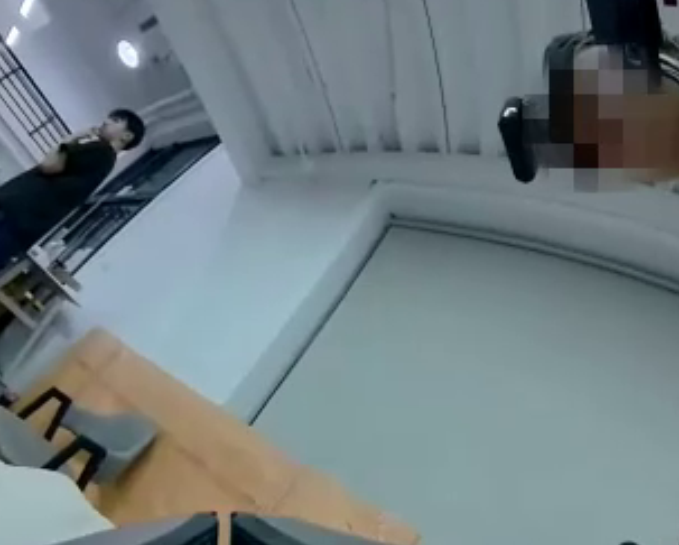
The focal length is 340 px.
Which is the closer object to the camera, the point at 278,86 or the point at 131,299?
the point at 131,299

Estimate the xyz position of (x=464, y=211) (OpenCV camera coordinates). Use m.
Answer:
(0.705, -0.346, 2.011)

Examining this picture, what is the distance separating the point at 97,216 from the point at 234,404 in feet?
15.97

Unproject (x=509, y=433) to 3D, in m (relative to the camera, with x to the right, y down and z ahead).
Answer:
(0.654, 0.545, 1.168)

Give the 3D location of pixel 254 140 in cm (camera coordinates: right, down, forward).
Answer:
(-61.0, -105.1, 260.9)

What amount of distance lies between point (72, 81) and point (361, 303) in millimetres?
6850

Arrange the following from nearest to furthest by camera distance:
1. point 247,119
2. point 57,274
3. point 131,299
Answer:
point 57,274 → point 131,299 → point 247,119

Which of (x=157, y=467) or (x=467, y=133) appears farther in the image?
(x=467, y=133)

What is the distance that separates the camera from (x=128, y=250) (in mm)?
2491

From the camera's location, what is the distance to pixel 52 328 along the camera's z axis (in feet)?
5.22

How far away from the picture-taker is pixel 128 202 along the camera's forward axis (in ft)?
14.14

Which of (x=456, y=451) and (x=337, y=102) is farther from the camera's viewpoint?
(x=337, y=102)

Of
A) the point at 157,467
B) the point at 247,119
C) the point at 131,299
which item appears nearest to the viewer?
the point at 157,467

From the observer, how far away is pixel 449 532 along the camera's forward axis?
939mm

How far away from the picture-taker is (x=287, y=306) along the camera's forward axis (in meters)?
1.59

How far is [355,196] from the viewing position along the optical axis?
2.23 meters

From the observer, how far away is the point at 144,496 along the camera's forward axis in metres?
0.89

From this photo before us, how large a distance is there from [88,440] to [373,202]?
189.3cm

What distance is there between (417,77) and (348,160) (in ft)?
2.33

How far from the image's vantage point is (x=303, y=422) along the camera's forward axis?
1.33 meters

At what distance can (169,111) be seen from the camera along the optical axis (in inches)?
219.27

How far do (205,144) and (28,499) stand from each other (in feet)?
19.40

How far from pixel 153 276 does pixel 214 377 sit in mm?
1130
